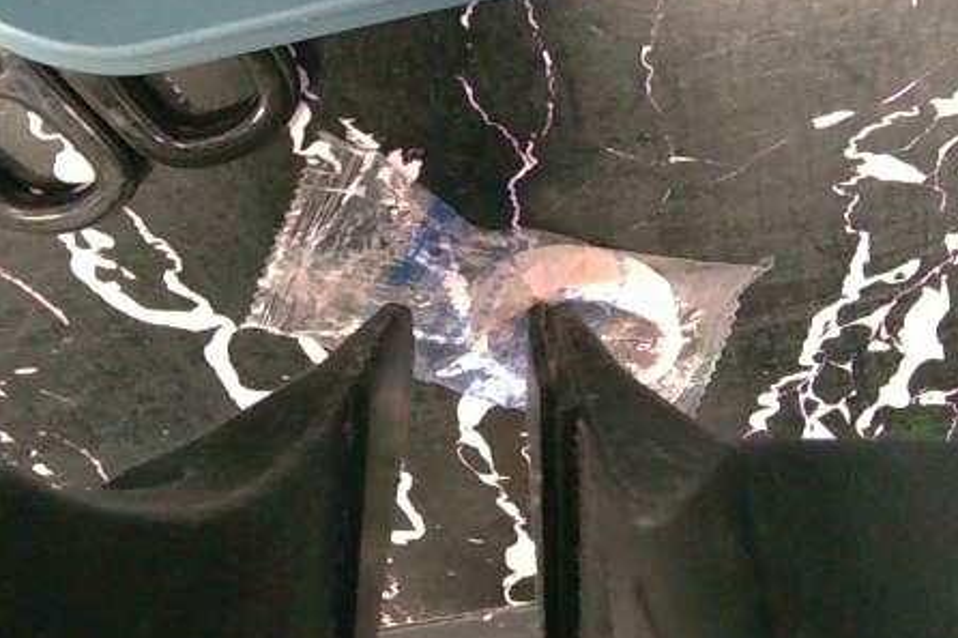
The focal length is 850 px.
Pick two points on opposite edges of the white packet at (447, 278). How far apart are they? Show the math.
Real span ≈ 8.8 cm
Edges: (283, 230), (715, 358)
Apparent span = √((715 − 283)² + (358 − 230)²) = 451 px
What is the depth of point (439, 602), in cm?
24.3
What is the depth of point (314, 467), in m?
0.07
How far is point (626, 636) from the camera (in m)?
0.06
